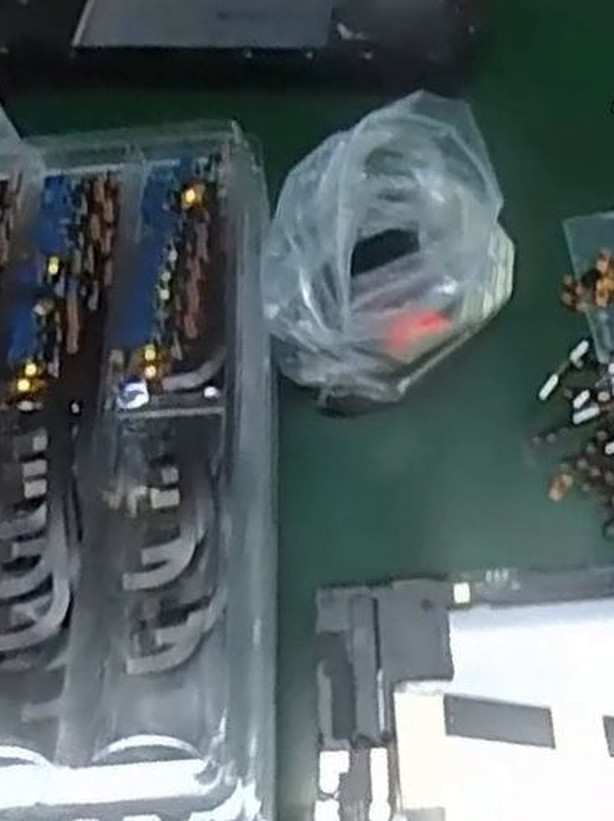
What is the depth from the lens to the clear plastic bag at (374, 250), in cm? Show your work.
Edges: (395, 101), (395, 401)
Physical size parallel to the image plane ≈ 12.2 cm
Size in pixels = 401 − 101 = 300 px
Focal length ≈ 1040 px
Distance from the camera = focal length × physical size / size in pixels = 1040 × 12.2 / 300 = 42.3 cm
